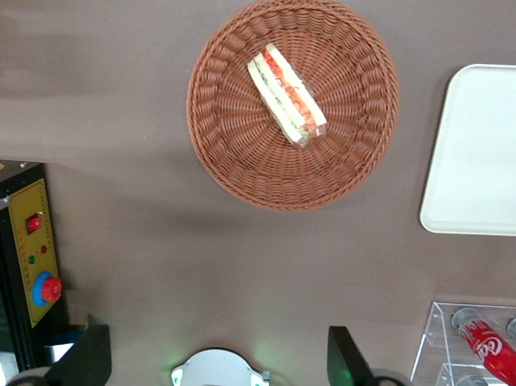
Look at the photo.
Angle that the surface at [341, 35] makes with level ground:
63 deg
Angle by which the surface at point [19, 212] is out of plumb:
1 deg
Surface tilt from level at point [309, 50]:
4 deg
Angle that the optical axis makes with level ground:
71 deg
